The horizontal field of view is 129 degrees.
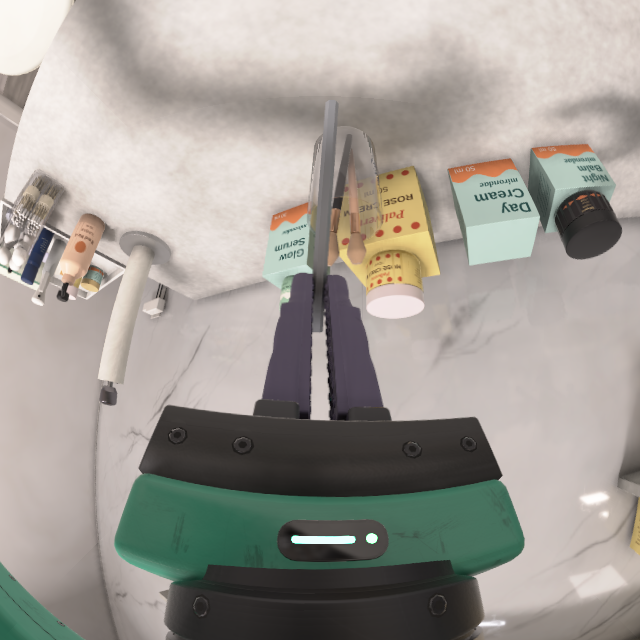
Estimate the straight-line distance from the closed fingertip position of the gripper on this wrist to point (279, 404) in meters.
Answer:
0.102

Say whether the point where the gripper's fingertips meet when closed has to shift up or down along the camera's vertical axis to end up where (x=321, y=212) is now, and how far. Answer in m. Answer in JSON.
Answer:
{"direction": "up", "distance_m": 0.042}

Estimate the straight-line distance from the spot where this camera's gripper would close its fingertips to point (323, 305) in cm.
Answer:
1.1

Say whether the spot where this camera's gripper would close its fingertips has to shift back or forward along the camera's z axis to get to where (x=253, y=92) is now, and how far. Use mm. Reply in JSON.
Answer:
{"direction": "forward", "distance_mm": 80}

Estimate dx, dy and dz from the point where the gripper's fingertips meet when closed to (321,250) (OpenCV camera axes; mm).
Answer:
(2, -20, -7)

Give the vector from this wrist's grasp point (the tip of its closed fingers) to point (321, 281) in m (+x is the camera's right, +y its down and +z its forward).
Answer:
(0.002, -0.002, -0.004)

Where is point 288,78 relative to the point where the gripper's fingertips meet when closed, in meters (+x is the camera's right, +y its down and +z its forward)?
(-0.034, -0.244, 0.064)

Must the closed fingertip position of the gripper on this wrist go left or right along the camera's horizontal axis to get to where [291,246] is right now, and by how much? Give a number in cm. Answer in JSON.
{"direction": "left", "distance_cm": 4.2}

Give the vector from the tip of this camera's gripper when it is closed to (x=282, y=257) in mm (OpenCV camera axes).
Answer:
(-55, -73, 247)

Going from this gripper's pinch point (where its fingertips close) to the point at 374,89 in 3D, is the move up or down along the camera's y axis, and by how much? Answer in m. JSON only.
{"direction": "up", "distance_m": 0.236}

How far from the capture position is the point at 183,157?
0.333 metres

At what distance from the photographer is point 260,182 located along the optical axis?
15.39 inches

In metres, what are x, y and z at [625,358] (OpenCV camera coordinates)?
(0.497, 0.063, 0.268)

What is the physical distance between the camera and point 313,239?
0.413 m

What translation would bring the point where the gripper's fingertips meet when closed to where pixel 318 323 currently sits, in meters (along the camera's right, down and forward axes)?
(0.000, 0.022, -0.001)

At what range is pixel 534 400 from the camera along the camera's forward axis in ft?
1.118

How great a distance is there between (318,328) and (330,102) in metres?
0.145

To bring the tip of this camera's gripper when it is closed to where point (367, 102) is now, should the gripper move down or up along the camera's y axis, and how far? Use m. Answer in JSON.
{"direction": "up", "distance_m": 0.230}
